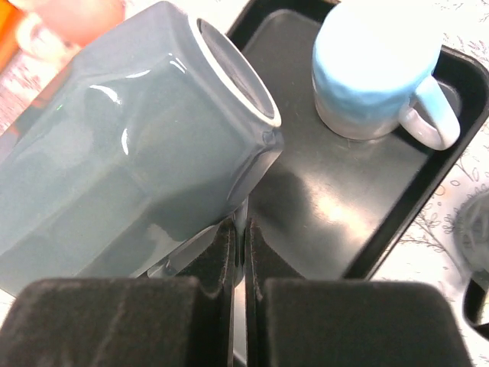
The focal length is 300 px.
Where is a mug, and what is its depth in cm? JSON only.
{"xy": [377, 47], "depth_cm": 19.4}
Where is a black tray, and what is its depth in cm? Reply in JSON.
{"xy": [338, 199], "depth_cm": 27.4}
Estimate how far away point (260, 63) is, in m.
0.31
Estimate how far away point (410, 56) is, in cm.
18.8
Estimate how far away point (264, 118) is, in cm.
9.1
